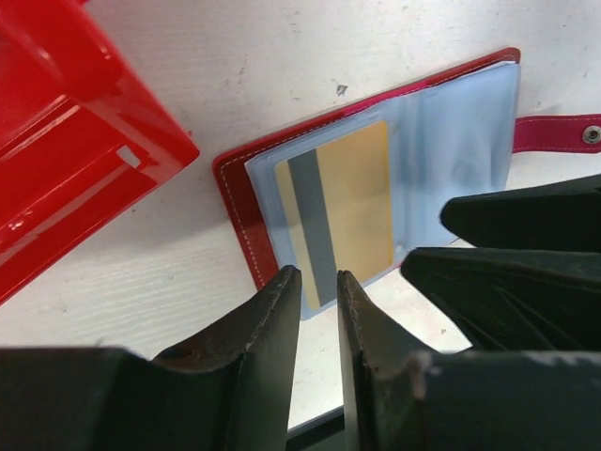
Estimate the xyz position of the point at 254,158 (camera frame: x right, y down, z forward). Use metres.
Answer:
(-0.018, -0.026, 0.162)

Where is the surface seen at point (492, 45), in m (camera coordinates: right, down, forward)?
(0.092, -0.086, 0.188)

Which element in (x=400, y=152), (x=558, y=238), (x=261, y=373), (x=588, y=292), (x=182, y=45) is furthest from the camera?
(x=400, y=152)

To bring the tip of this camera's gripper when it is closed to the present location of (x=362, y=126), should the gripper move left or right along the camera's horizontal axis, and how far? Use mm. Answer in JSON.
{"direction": "right", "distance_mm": 20}

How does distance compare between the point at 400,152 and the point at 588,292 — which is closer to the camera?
the point at 588,292

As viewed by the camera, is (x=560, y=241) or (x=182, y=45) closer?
(x=182, y=45)

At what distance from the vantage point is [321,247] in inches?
7.64

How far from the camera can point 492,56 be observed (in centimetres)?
18.9

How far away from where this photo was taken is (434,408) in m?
0.029

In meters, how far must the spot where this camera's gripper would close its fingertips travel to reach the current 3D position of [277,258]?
0.043

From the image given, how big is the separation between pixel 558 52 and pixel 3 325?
0.935 feet

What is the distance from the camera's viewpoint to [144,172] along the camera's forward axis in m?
0.104

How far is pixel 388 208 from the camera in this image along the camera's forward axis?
0.201 meters

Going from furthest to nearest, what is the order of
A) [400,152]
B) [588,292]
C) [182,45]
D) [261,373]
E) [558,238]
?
[400,152], [558,238], [182,45], [588,292], [261,373]

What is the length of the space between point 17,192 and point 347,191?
0.400ft

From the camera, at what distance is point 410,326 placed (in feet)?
0.916

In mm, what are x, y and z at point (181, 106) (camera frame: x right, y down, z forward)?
(-41, -41, 144)

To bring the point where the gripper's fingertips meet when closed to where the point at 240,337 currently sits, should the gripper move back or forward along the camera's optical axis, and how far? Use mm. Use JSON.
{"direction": "back", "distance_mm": 65}

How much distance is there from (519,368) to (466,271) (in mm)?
112

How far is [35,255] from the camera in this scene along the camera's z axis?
0.111 m

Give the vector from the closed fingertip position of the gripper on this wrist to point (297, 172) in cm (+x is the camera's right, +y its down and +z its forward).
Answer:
(-0.7, -4.1, 2.1)

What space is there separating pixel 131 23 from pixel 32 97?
0.117ft

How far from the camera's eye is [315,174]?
17.4cm

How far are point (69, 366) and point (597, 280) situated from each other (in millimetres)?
123

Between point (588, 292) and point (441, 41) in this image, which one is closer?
point (588, 292)

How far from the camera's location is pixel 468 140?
19.7cm
